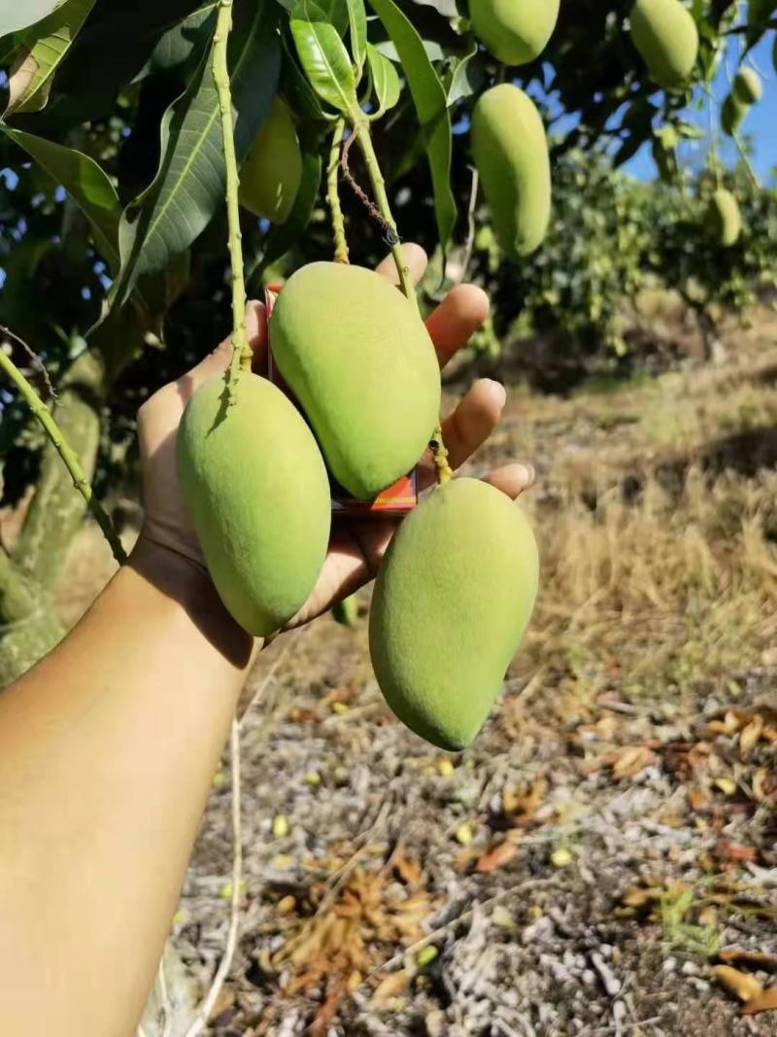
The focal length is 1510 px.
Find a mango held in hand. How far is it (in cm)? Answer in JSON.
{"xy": [453, 609], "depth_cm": 60.7}
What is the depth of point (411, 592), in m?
0.612
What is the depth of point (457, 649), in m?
0.608
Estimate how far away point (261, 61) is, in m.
0.670
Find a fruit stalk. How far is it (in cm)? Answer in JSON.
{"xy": [400, 268], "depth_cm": 59.9}
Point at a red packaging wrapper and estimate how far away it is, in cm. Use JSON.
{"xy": [341, 496], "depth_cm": 64.0}
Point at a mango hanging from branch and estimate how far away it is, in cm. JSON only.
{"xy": [513, 168], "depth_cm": 79.3}
